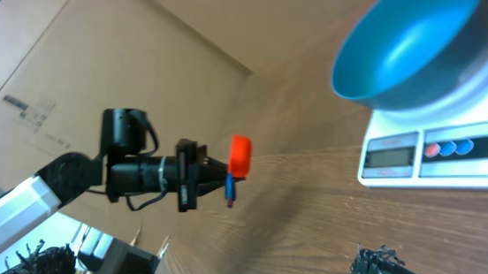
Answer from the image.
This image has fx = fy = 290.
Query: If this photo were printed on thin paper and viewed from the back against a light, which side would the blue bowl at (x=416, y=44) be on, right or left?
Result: left
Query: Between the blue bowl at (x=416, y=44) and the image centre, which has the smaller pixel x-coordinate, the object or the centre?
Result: the centre
